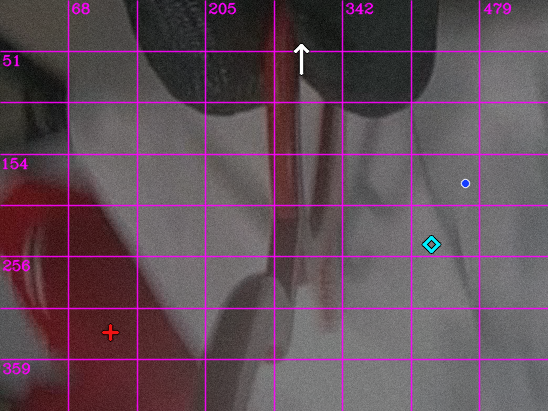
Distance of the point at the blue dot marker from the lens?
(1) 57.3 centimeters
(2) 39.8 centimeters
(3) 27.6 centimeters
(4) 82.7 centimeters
(3)
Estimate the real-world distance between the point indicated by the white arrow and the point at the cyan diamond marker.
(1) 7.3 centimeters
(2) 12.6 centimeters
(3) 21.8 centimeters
(3)
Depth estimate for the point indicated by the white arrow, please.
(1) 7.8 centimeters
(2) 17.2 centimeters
(1)
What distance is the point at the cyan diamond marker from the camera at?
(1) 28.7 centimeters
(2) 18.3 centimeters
(1)
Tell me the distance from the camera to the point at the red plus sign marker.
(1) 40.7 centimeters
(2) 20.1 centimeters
(1)
